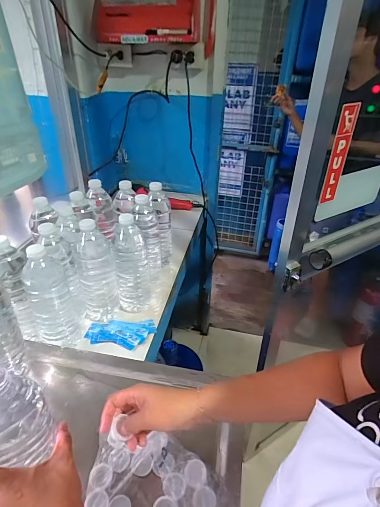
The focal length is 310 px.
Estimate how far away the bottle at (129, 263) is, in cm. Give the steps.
Endpoints: (125, 213), (137, 313)
True size ≈ 23.2 cm
Apparent size = √((137 − 125)² + (313 − 213)²) = 101 px
Distance from the camera = focal length × true size / apparent size = 310 × 23.2 / 101 = 71.2 cm
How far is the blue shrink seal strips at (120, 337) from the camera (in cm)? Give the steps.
Endpoints: (85, 333), (154, 333)
True size ≈ 15.8 cm
Apparent size = 154 − 85 = 69 px
Distance from the camera = focal length × true size / apparent size = 310 × 15.8 / 69 = 71.0 cm
